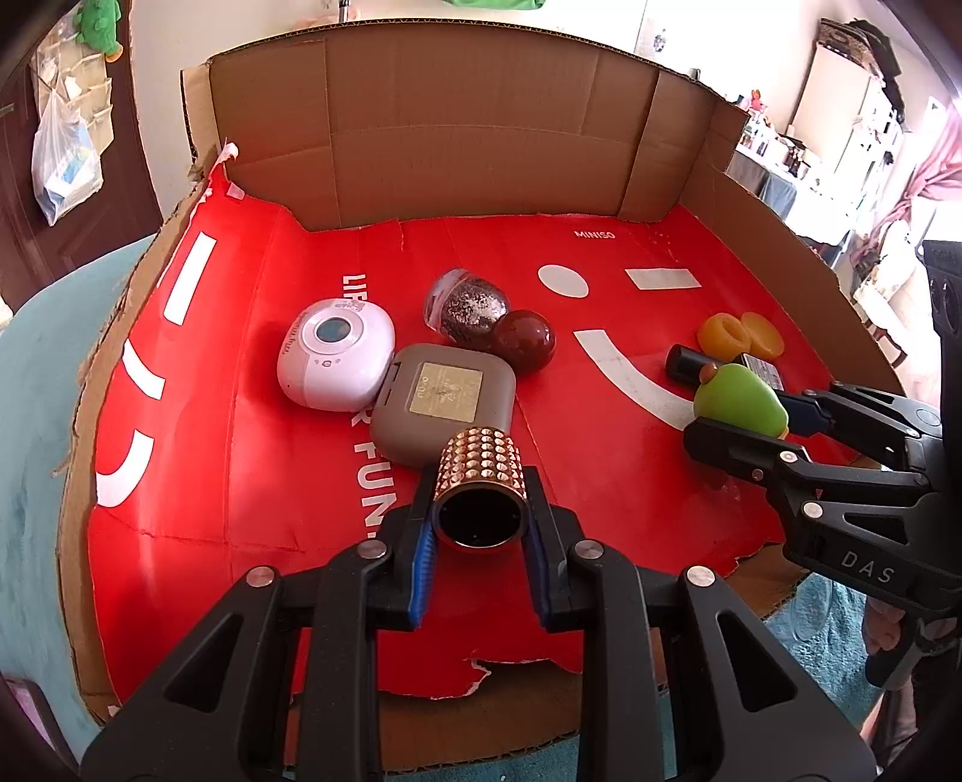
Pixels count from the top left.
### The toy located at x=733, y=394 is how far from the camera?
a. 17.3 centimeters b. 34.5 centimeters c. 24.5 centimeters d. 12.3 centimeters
d. 12.3 centimeters

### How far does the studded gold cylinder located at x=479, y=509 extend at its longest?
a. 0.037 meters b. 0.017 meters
a. 0.037 meters

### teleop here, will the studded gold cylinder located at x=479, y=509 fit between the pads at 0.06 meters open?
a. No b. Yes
b. Yes

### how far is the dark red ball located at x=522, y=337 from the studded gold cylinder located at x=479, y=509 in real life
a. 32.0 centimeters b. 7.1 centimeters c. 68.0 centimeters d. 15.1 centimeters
b. 7.1 centimeters

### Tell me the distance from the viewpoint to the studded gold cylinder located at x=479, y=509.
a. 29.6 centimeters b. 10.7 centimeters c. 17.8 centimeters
b. 10.7 centimeters

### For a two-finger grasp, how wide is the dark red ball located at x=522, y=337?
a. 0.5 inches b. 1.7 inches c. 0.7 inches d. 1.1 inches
d. 1.1 inches

